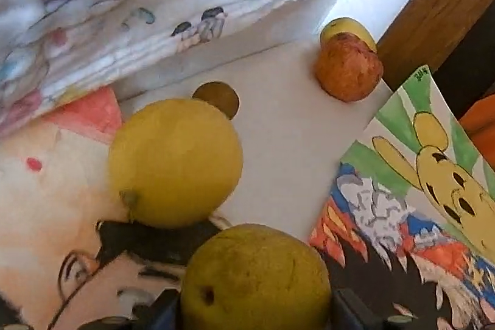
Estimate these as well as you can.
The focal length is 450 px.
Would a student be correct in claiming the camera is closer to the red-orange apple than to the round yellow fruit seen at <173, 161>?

no

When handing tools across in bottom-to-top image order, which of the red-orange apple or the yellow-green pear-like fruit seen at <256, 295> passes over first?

the yellow-green pear-like fruit

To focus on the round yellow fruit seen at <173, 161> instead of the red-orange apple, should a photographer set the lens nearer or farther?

nearer

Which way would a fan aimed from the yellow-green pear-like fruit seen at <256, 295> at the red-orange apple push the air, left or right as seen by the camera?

right

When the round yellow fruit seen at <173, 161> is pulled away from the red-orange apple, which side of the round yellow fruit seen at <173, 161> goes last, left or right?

right

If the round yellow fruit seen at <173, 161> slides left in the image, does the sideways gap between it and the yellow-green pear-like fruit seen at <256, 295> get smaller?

no

